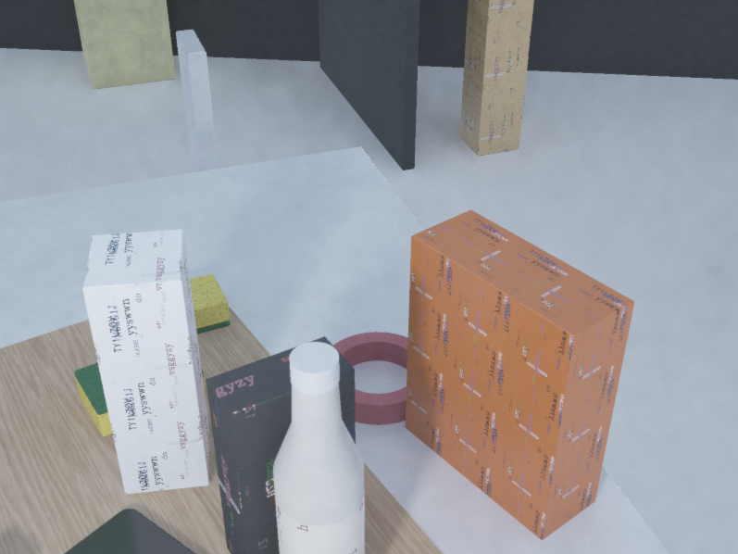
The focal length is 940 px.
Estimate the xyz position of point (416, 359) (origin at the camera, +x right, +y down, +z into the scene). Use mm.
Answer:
(40, 70, 795)

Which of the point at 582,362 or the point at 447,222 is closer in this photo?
the point at 582,362

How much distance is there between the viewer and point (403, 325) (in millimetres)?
978

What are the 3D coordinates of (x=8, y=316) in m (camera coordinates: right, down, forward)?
(-0.380, 0.041, 0.990)

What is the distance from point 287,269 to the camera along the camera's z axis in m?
1.065

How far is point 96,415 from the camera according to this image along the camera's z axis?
32.62 inches

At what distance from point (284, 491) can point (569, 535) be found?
269 mm

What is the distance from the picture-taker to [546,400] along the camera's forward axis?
0.676 metres

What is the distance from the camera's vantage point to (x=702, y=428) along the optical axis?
1.992 meters

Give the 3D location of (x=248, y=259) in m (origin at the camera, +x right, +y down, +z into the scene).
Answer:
(-0.138, -0.020, 1.080)

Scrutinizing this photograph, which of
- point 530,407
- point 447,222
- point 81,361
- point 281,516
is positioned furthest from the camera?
point 81,361

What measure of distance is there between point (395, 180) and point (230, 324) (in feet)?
6.455

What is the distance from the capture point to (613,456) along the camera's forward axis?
1924mm

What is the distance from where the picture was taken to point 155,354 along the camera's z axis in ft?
2.318

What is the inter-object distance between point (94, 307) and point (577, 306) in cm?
34.3

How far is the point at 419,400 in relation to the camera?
815 mm

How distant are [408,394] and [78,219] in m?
0.542

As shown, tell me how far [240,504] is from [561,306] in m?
0.264

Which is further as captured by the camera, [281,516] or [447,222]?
[447,222]

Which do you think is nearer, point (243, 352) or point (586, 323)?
point (586, 323)

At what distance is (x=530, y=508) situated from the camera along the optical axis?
29.18 inches

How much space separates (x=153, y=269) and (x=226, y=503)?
0.594 ft

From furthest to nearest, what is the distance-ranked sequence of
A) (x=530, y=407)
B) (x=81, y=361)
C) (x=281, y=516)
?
(x=81, y=361) > (x=530, y=407) > (x=281, y=516)
